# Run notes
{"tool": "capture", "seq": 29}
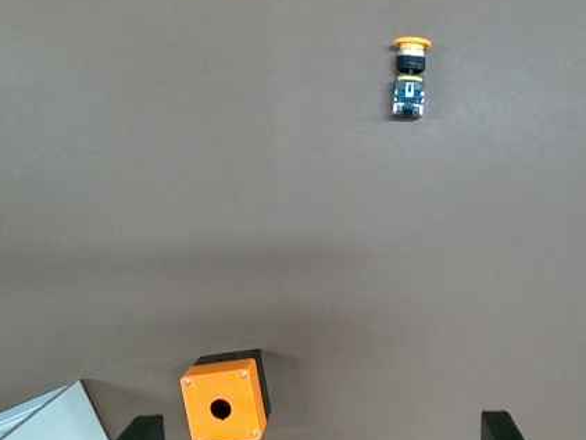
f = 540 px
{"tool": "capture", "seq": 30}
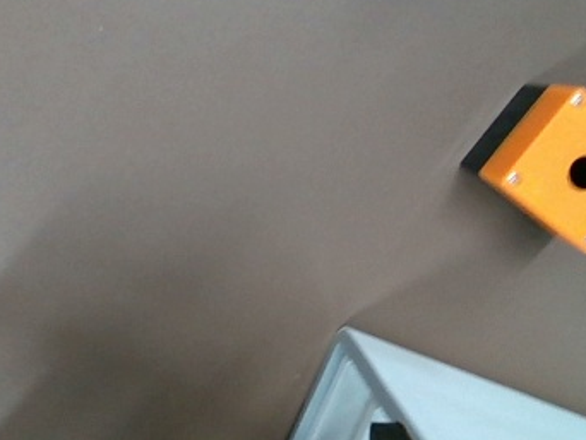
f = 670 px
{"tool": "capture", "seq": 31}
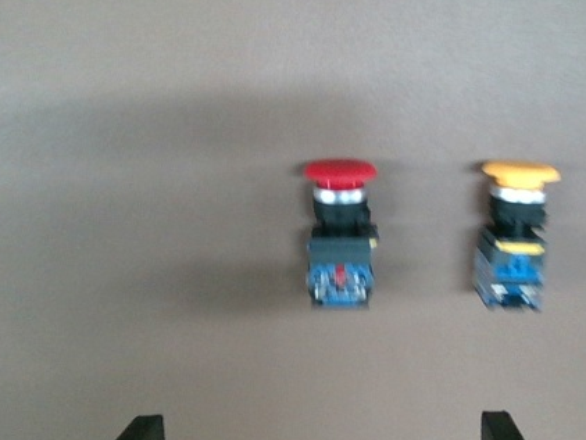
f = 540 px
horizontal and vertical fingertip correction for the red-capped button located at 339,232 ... right 0 cm and up 4 cm
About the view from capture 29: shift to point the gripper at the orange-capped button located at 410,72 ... right 7 cm and up 17 cm
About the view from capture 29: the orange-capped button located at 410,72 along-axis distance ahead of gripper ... 40 cm
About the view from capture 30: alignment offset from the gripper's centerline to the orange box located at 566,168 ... right 22 cm and up 5 cm
